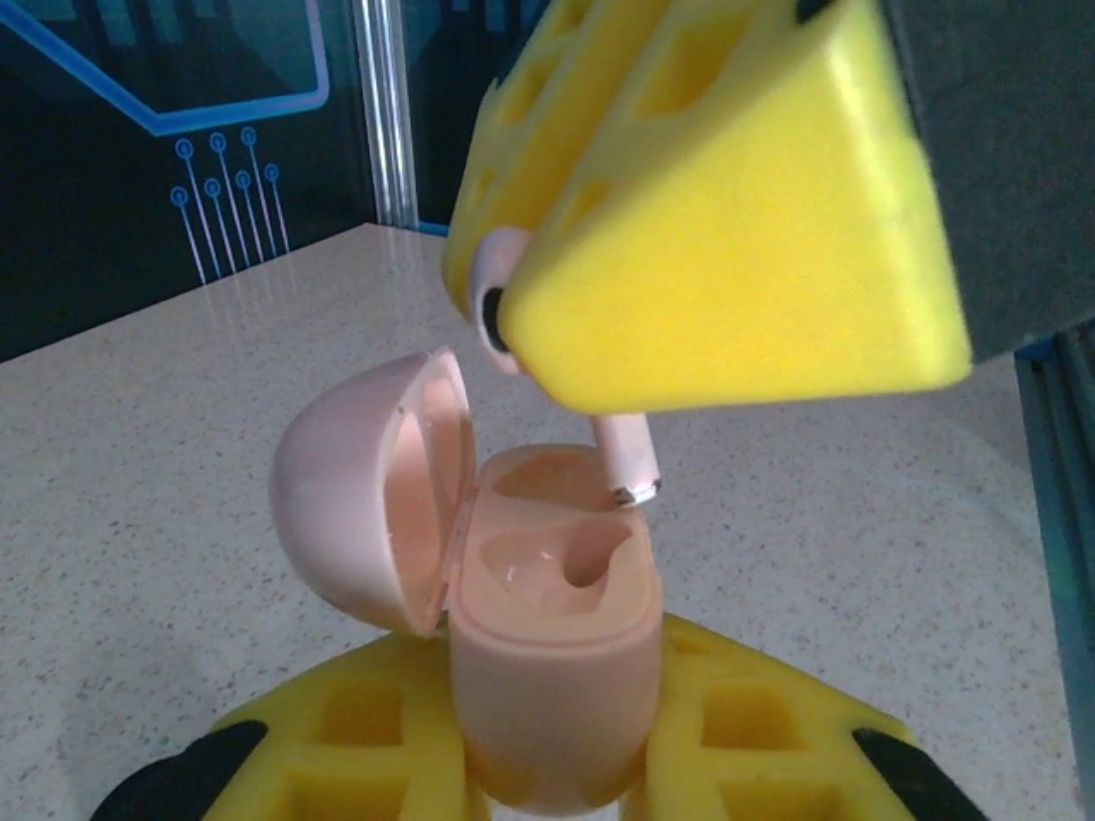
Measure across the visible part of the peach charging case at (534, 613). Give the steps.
Actual size: about 4.6 cm
Opposite edges: (338, 385), (644, 742)
Size in pixels = sqrt((644 - 338)^2 + (742 - 385)^2) = 470 px
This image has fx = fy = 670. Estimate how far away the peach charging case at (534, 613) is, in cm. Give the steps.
Depth = focal length * actual size / size in pixels = 670 * 4.6 / 470 = 6.6 cm
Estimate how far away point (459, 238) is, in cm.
7.8
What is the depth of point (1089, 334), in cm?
56.7
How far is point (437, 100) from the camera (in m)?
0.78
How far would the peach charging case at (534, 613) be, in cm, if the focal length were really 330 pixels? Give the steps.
Depth = focal length * actual size / size in pixels = 330 * 4.6 / 470 = 3.2 cm
